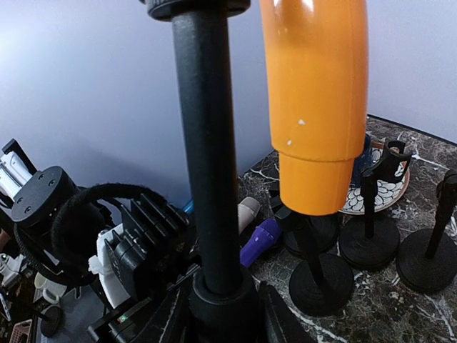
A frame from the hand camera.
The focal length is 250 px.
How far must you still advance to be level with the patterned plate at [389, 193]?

The approach depth from the fingertips to the patterned plate at [389, 193] is about 0.275 m.

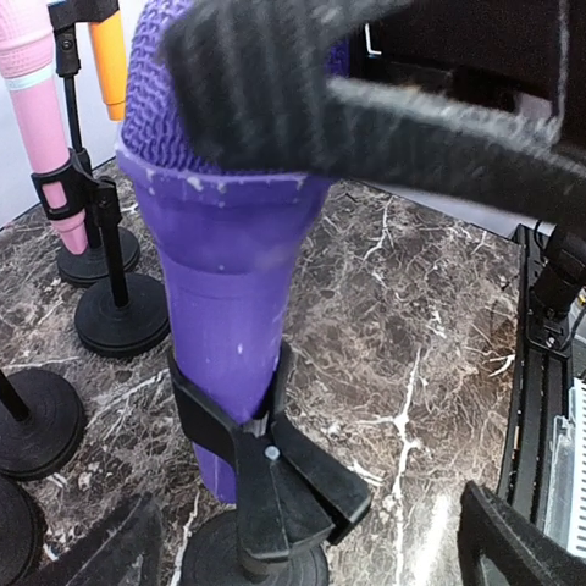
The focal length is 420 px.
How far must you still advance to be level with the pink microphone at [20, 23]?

The approach depth from the fingertips to the pink microphone at [20, 23] is about 0.166 m.

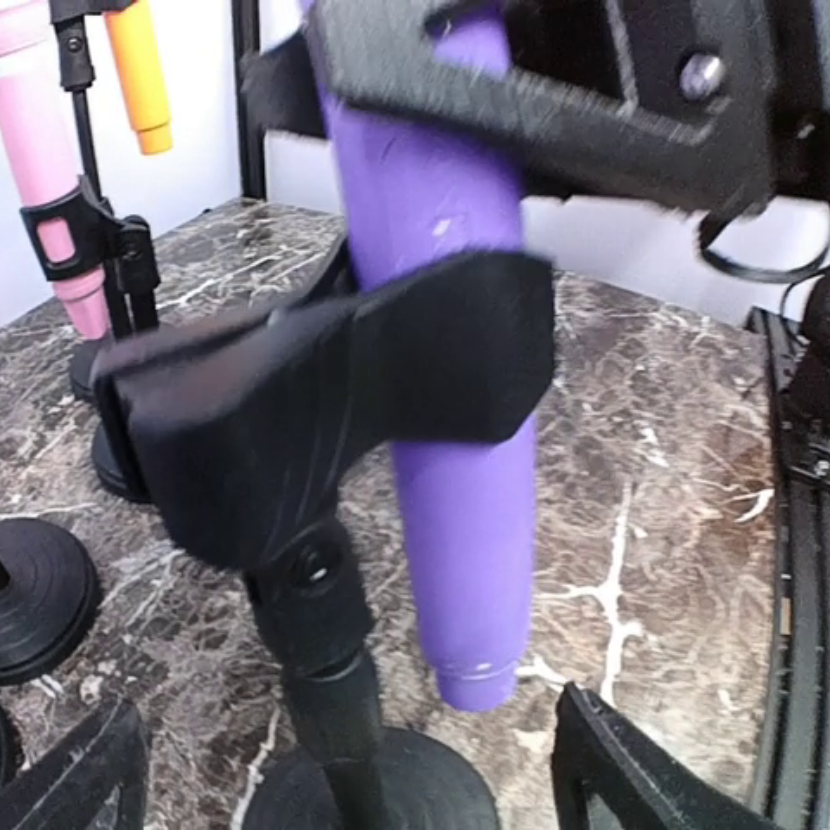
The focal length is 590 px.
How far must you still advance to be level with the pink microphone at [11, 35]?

The approach depth from the fingertips to the pink microphone at [11, 35] is about 0.185 m.

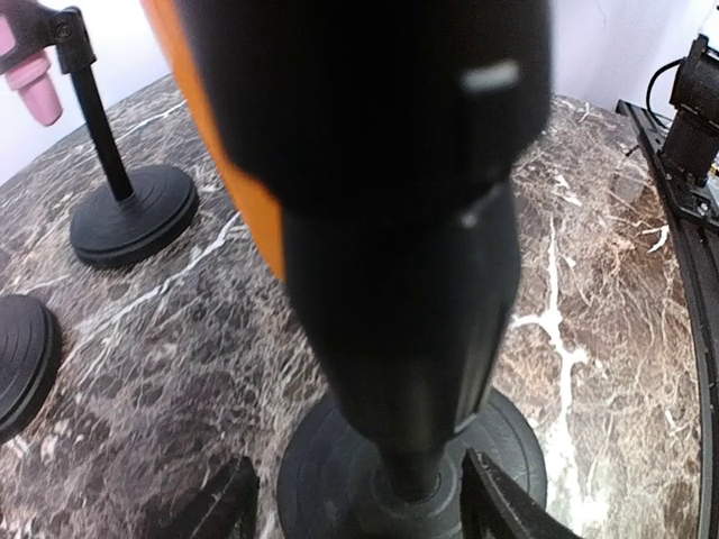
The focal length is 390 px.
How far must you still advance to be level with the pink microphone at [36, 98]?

The approach depth from the fingertips to the pink microphone at [36, 98] is about 0.133 m.

